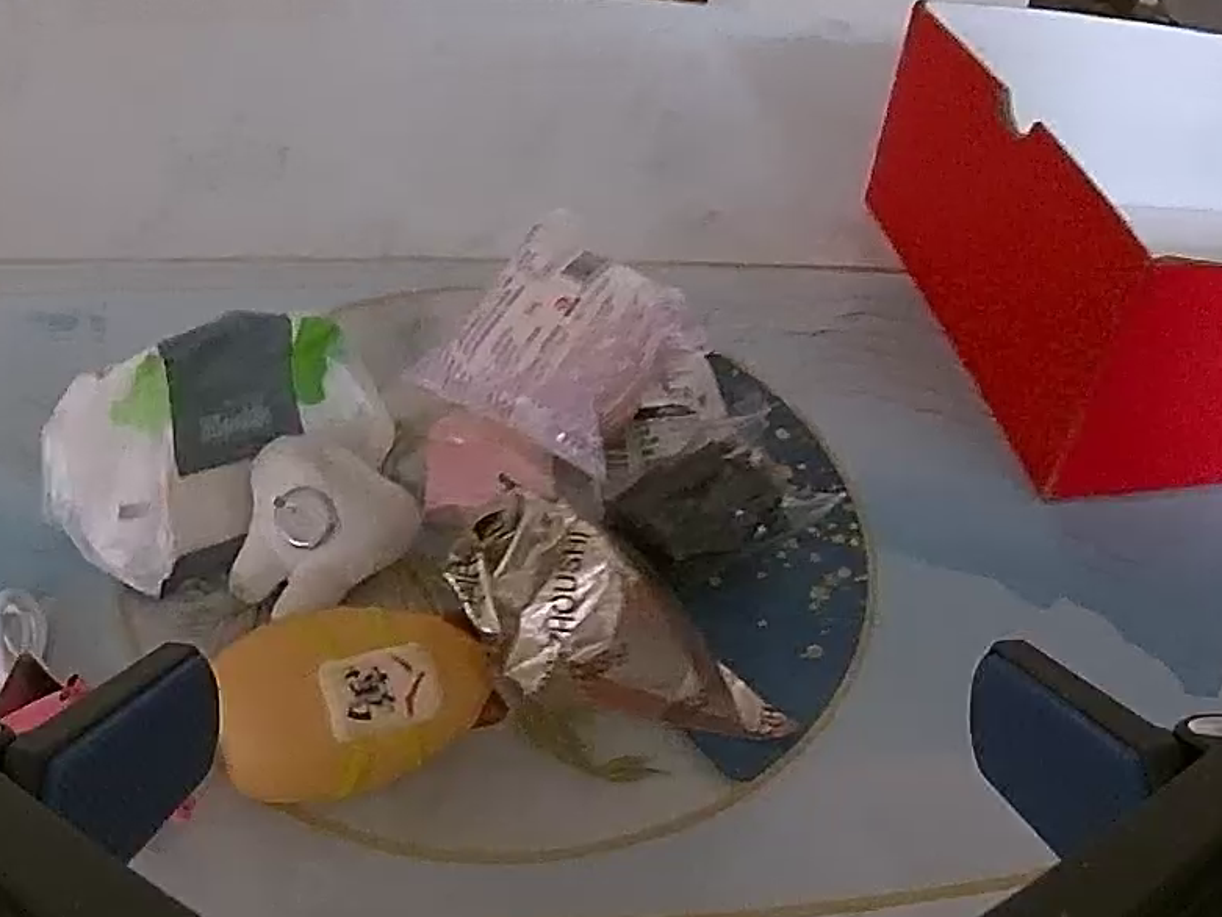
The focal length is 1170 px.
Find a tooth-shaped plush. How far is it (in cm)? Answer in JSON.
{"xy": [335, 521], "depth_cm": 34.3}
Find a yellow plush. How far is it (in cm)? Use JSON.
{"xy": [335, 704], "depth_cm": 27.3}
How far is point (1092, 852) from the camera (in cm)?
7.4
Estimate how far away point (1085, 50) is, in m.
0.525
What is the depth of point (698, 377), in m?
0.436
